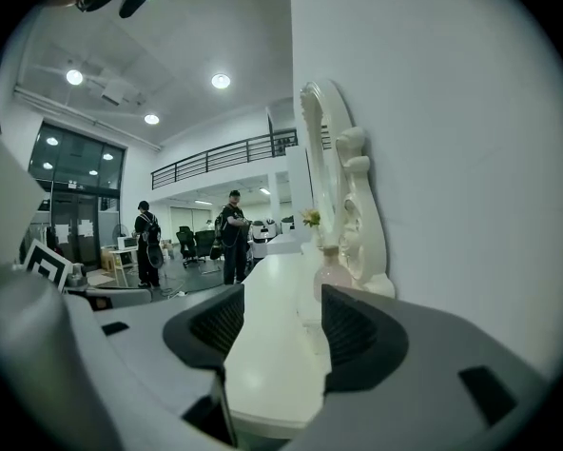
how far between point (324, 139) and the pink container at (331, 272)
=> about 69.5 cm
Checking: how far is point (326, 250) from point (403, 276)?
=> about 13.7 cm
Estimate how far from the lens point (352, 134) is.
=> about 23.1 cm
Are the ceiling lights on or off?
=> On
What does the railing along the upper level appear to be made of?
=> Dark metal
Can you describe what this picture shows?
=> A gripper with two dark jaws faces a white table with an ornate white mirror and a pink vase on it, while two people in dark clothes stand in a large room with an upper railing behind.
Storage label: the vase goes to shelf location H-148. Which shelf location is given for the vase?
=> H-148
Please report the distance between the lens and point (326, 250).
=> about 26.1 cm
